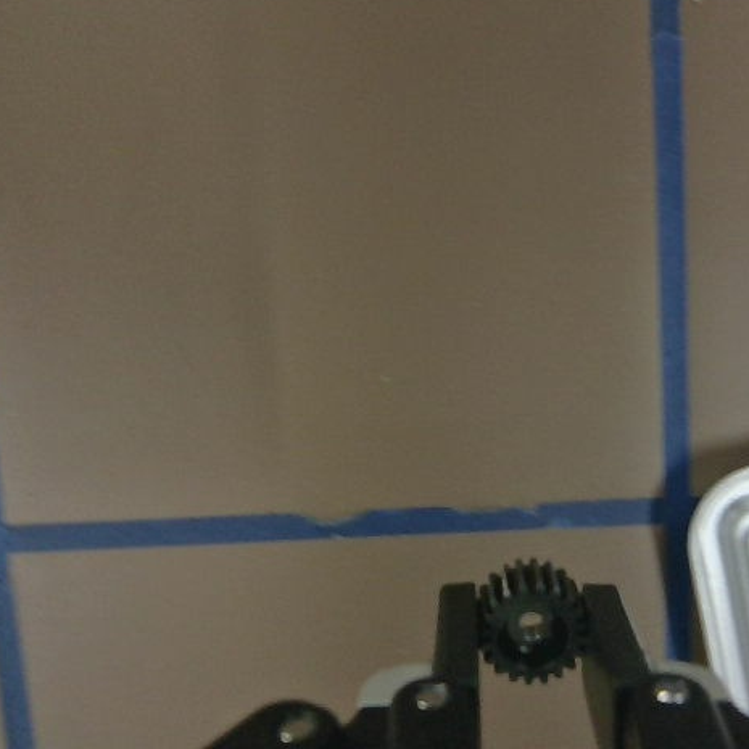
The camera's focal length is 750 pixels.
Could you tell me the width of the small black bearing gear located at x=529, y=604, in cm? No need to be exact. Approx. 2 cm
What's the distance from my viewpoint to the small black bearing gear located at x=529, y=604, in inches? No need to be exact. Approx. 6 in
